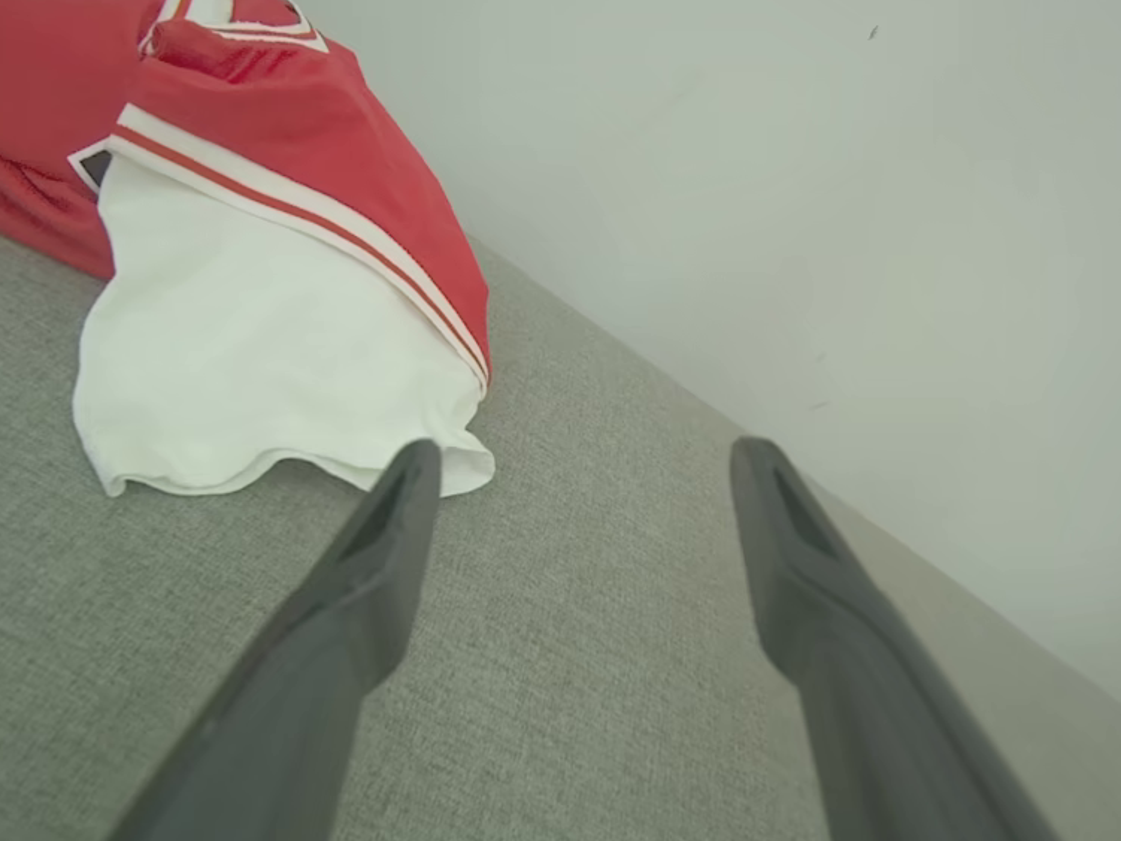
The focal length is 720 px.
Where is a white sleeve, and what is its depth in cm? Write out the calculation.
Location: (260, 356)
Edges: (83, 325), (430, 324)
Size in the image = √((430 − 83)² + (325 − 324)²) = 347 px
Real size ≈ 11.0 cm
Depth = focal length × real size ÷ size in the image = 720 × 11.0 ÷ 347 = 22.8 cm
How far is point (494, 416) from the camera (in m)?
0.311
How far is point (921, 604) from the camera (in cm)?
46.3
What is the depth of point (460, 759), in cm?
20.0
